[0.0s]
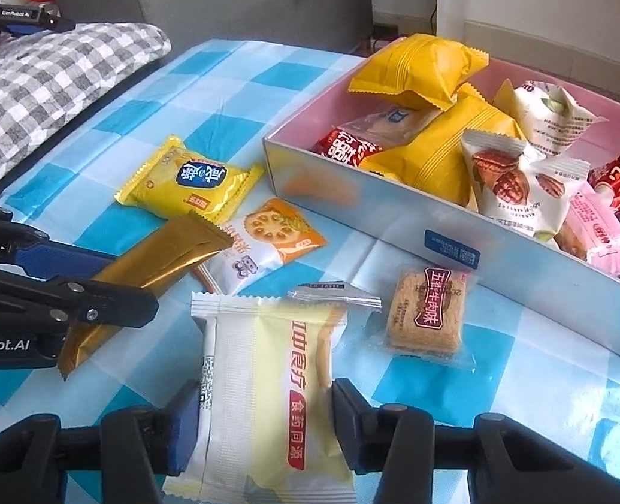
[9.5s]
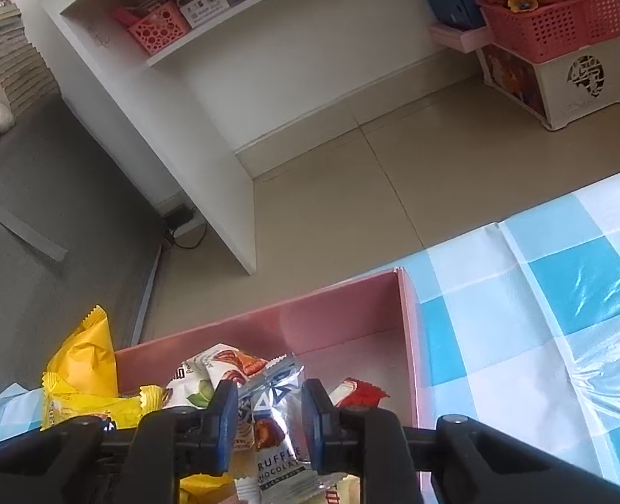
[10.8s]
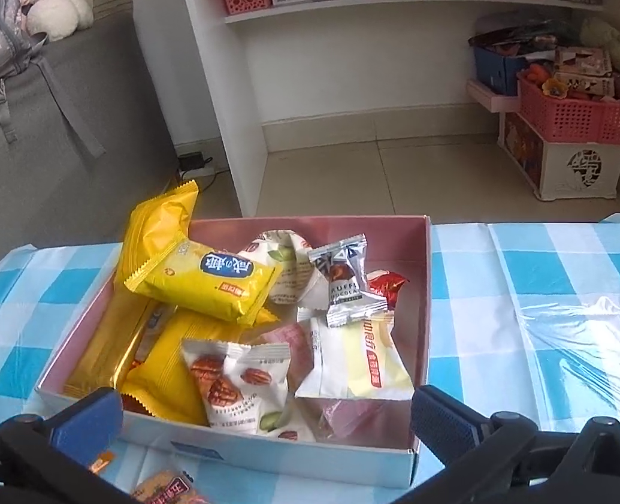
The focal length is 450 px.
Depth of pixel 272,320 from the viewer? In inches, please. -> 12.0
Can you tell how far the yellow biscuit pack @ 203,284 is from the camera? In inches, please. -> 10.5
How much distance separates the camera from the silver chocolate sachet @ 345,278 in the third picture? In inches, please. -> 10.6
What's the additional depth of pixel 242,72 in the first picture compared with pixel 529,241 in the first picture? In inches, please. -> 8.9
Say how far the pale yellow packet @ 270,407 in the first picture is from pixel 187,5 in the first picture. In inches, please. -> 22.4
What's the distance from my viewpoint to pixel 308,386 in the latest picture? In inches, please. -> 8.8
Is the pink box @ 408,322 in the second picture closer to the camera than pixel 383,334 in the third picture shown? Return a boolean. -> true
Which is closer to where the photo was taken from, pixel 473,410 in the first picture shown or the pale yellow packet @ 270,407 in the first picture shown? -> pale yellow packet @ 270,407 in the first picture shown
